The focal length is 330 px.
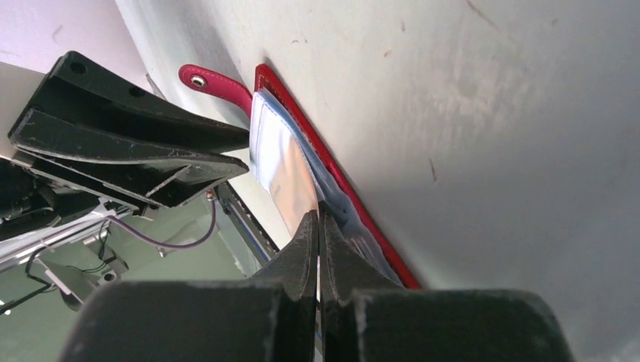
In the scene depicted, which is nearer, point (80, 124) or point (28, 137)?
point (28, 137)

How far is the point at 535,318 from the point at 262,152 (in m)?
0.167

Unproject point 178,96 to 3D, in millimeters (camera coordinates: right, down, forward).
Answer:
(-199, -117, 446)

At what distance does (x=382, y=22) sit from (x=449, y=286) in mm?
83

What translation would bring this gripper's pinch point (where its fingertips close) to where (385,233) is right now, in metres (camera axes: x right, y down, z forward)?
(0.026, 0.003, -0.023)

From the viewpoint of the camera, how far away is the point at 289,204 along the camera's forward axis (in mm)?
181

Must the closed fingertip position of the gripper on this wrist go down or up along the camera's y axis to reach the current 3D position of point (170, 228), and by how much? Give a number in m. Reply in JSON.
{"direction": "down", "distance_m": 0.119}

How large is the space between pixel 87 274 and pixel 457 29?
1120 millimetres

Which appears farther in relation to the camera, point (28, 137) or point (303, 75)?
point (28, 137)

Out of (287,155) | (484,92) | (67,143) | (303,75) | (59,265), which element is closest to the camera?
(484,92)

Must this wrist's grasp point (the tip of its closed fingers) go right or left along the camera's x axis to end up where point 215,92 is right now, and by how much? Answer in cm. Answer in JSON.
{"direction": "left", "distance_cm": 6.3}

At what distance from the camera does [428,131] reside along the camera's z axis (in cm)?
8.3

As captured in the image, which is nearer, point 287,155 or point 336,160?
point 336,160

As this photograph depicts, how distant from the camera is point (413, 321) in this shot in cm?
3.0

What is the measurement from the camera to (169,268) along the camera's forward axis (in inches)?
43.35

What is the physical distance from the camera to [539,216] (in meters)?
0.067

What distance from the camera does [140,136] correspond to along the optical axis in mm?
227

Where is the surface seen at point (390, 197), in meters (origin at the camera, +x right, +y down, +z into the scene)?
(0.023, 0.005, 0.112)

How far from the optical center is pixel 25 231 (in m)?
0.293

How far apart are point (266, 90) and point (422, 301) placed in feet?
0.457

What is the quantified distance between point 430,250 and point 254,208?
25.9cm

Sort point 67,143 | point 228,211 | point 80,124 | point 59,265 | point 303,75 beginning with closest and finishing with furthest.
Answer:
point 303,75 < point 67,143 < point 80,124 < point 228,211 < point 59,265

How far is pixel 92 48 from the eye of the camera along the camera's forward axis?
651mm

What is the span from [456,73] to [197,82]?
0.165 metres

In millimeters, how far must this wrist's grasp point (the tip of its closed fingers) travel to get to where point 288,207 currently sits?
40

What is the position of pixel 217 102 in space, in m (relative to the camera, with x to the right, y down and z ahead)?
(-0.086, -0.065, 0.267)

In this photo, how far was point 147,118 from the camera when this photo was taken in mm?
210
